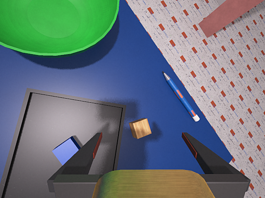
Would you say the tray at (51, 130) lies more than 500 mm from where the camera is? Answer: No.
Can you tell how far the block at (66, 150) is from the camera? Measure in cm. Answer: 19.4 cm, roughly.
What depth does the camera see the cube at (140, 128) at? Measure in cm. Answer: The cube at (140, 128) sits about 23.4 cm away.
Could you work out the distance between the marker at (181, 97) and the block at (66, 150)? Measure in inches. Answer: 8.9 in
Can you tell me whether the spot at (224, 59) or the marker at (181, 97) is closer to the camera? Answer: The marker at (181, 97) is in front.
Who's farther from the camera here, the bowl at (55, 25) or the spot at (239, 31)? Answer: The spot at (239, 31) lies farther out.
